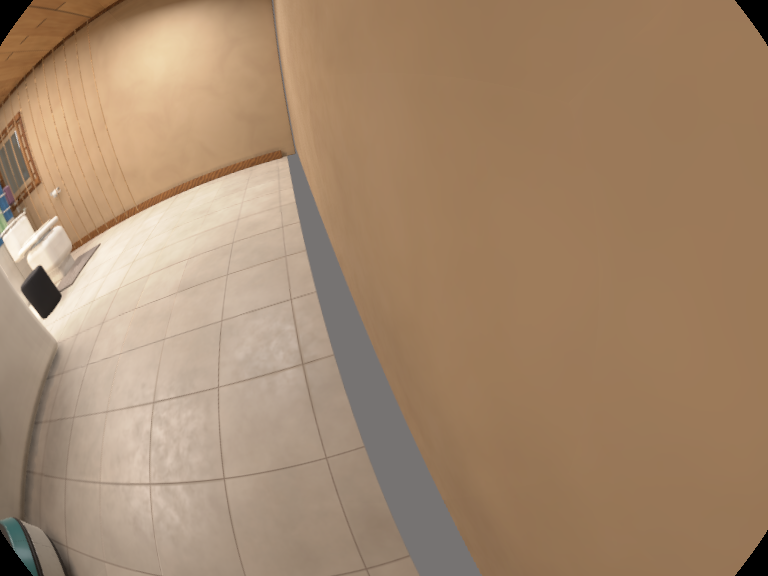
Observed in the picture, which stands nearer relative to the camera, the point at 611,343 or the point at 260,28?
the point at 611,343

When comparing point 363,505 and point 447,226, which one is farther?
point 363,505

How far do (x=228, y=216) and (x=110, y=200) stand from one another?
220.5cm

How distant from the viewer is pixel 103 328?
0.913 metres

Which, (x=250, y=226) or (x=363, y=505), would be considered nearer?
(x=363, y=505)

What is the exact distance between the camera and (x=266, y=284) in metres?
1.064

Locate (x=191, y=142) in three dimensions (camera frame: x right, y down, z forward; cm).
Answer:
(-199.6, -150.9, 206.0)

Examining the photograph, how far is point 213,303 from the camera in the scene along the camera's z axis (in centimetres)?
100.2

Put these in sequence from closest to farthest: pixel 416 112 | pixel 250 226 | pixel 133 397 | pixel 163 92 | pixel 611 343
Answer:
pixel 611 343 → pixel 416 112 → pixel 133 397 → pixel 250 226 → pixel 163 92

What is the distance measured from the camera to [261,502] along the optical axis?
47.8 centimetres

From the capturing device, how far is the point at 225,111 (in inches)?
79.63

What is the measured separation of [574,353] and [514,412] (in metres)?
0.079

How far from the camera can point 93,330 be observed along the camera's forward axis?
0.902 metres

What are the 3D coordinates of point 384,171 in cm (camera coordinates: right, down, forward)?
(0.1, -12.0, 26.5)

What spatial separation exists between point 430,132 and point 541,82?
9.6cm

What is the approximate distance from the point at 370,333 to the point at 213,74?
2.896 meters

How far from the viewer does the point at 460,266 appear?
18.0 centimetres

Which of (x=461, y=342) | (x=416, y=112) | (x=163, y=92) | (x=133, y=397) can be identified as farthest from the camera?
(x=163, y=92)

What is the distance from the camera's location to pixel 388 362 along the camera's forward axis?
609 millimetres

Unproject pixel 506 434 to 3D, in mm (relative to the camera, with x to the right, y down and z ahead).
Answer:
(91, 109, 169)

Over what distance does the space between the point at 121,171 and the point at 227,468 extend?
3.146 metres

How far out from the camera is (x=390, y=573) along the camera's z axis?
357 mm

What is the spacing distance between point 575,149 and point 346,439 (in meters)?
0.710
